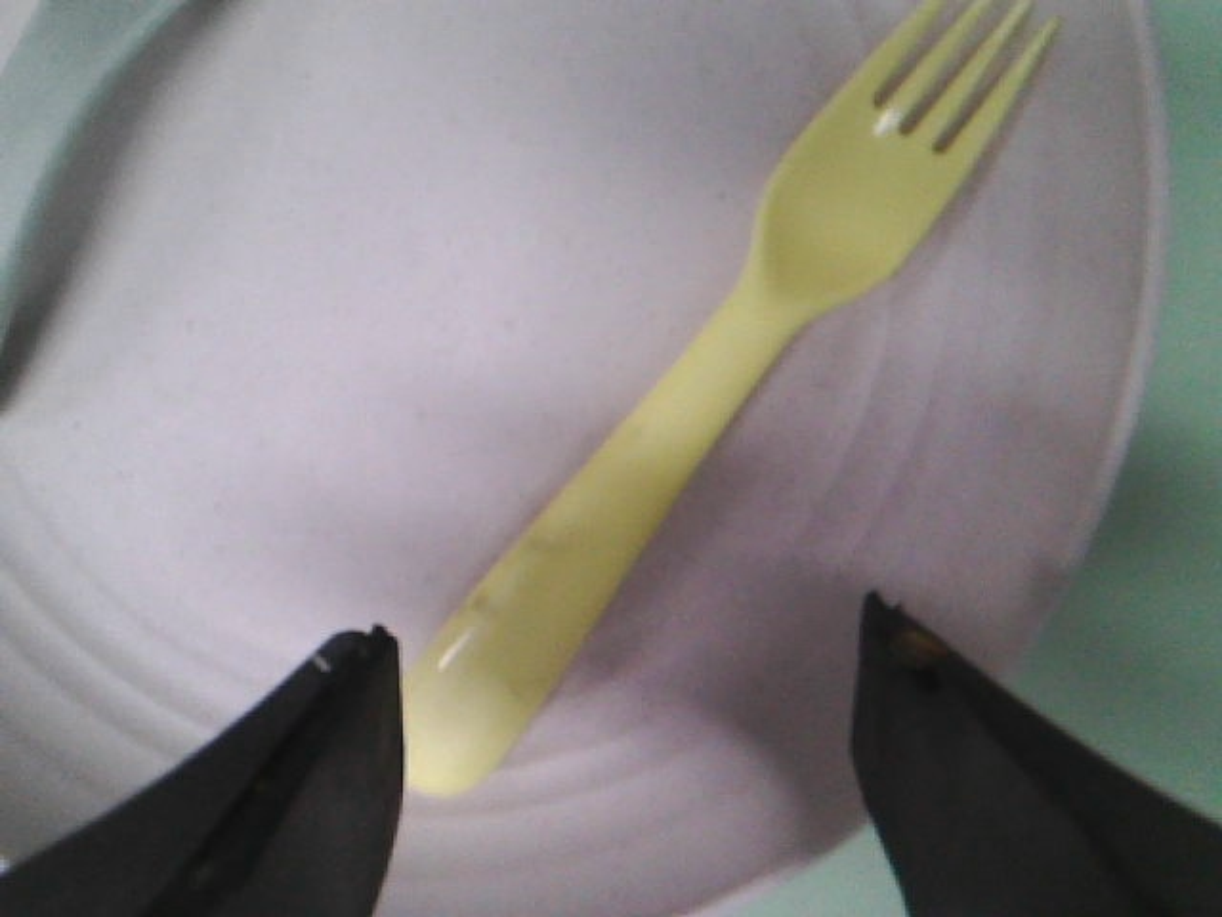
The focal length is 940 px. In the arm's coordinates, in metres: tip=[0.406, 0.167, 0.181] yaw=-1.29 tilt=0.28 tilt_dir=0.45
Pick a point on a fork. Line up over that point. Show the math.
Fork: pixel (860, 190)
Spot straight below the gripper: (640, 588)
Offset right in the picture ~ 0.037 m
Offset up in the picture ~ 0.067 m
Picture right, in the arm's axes = (cos(yaw), sin(yaw)) = (cos(-1.29), sin(-1.29)) = (0.277, -0.961)
Picture up, in the arm's axes = (-sin(yaw), cos(yaw)) = (0.961, 0.277)
Move = offset right * picture right + offset up * picture up = 0.037 * (0.277, -0.961) + 0.067 * (0.961, 0.277) = (0.075, -0.017) m
Goal = tip + move = (0.406, 0.167) + (0.075, -0.017) = (0.481, 0.150) m
Distance to move = sqrt(0.075**2 + (-0.017)**2) = 0.077 m
Already lined up (within 0.02 m)? 0.077 >= 0.02, so no
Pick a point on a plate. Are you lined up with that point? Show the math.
Plate: pixel (401, 243)
Spot straight below the gripper: (640, 588)
Offset right in the picture ~ -0.040 m
Offset up in the picture ~ 0.063 m
Picture right, in the arm's axes = (cos(yaw), sin(yaw)) = (cos(-1.29), sin(-1.29)) = (0.277, -0.961)
Picture up, in the arm's axes = (-sin(yaw), cos(yaw)) = (0.961, 0.277)
Move = offset right * picture right + offset up * picture up = -0.040 * (0.277, -0.961) + 0.063 * (0.961, 0.277) = (0.049, 0.056) m
Goal = tip + move = (0.406, 0.167) + (0.049, 0.056) = (0.455, 0.223) m
Distance to move = sqrt(0.049**2 + 0.056**2) = 0.074 m
Lined up (within 0.02 m)? 0.074 >= 0.02, so no
